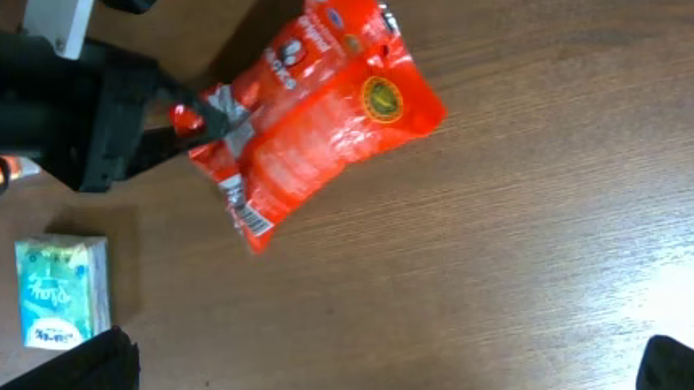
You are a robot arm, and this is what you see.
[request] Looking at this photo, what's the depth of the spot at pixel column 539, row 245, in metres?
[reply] 0.351 m or so.
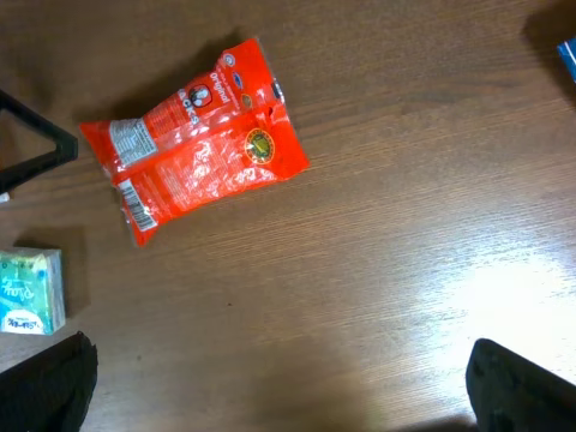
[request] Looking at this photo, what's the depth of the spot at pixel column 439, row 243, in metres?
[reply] 0.356 m or so.
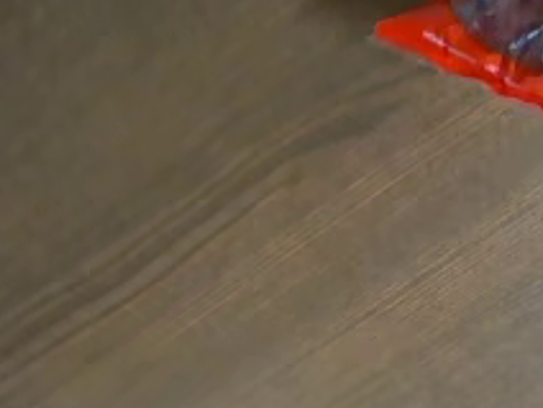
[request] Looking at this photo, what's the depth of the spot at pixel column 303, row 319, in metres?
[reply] 0.411 m or so.
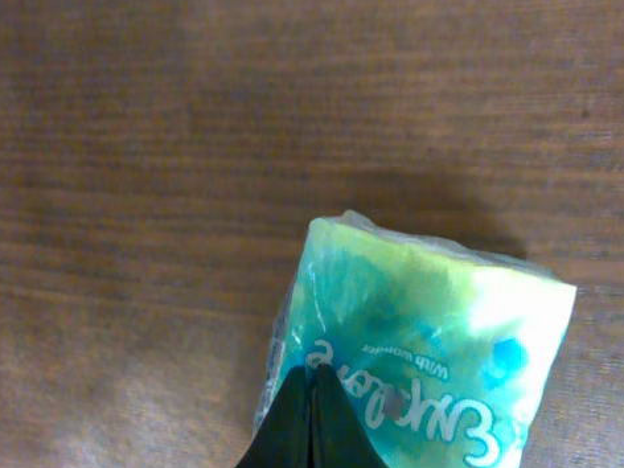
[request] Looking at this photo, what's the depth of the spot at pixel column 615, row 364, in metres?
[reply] 0.098 m or so.
